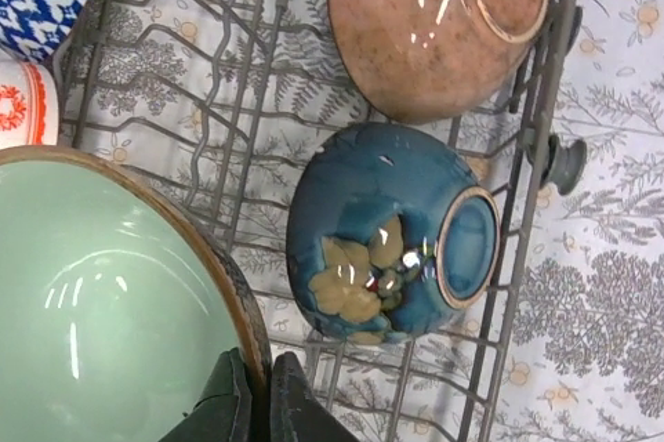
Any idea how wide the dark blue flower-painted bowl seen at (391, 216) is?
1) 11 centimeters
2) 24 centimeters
1
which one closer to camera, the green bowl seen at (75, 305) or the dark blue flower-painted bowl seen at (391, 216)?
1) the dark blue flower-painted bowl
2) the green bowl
2
